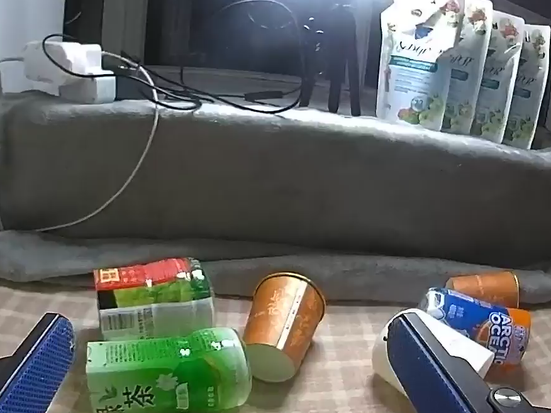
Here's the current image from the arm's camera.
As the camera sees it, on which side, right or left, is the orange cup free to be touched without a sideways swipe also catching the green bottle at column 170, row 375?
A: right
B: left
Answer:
A
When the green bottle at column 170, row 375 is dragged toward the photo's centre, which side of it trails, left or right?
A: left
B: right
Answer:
A
